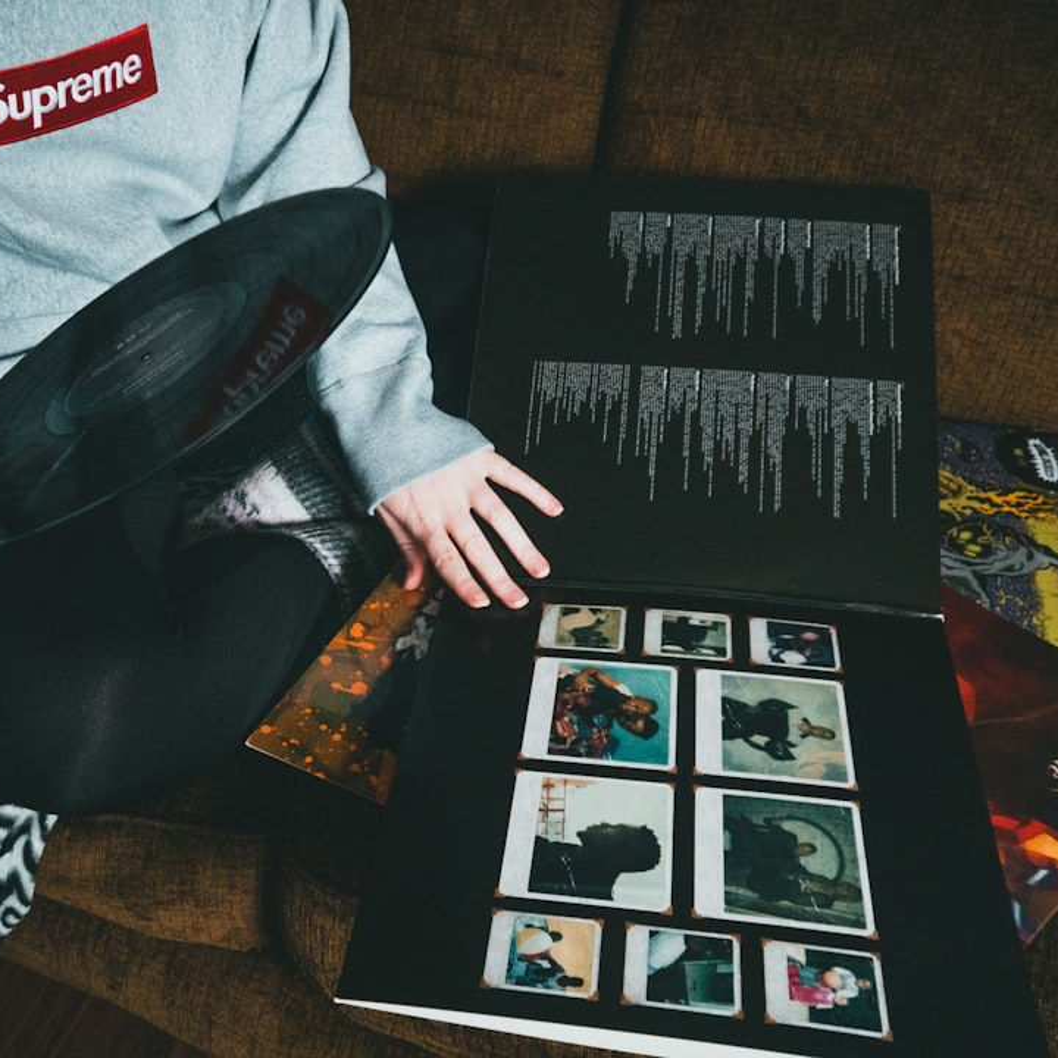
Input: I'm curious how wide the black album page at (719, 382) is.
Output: 30.0 cm.
